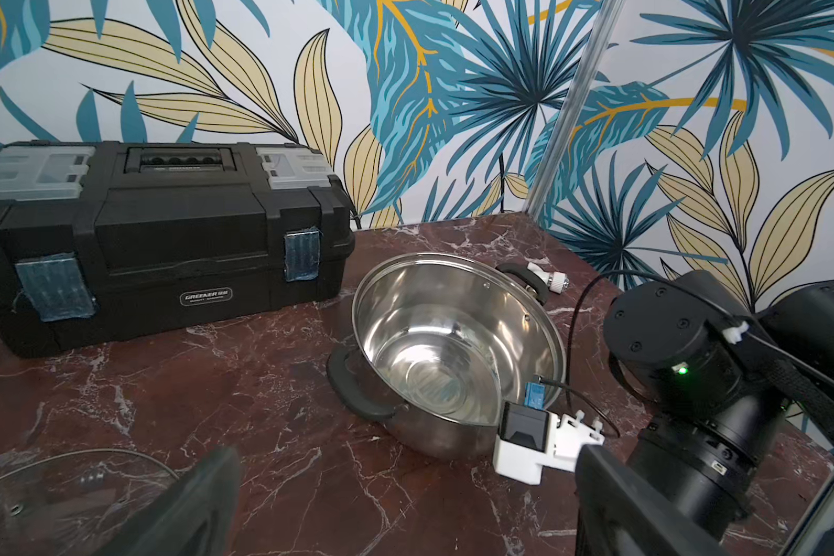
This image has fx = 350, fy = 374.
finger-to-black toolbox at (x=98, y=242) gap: 42 cm.
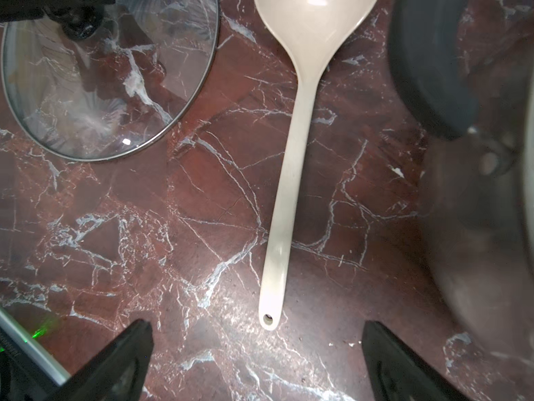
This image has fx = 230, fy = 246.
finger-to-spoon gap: 21 cm.
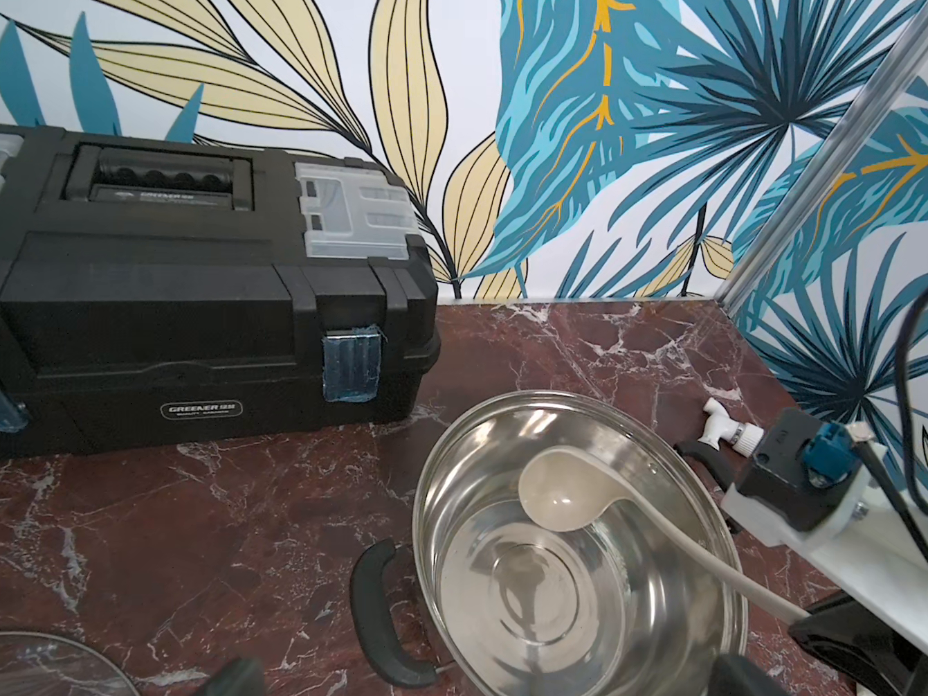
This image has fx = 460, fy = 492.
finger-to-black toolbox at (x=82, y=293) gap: 35 cm.
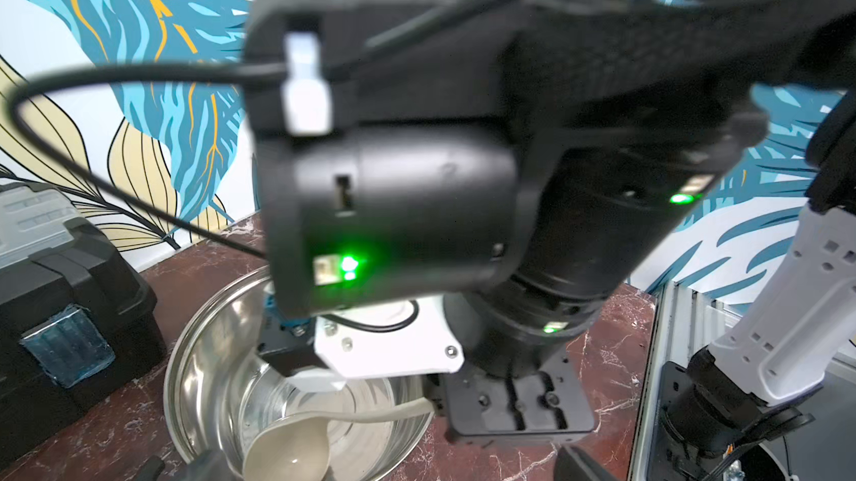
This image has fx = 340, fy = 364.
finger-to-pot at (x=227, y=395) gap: 35 cm.
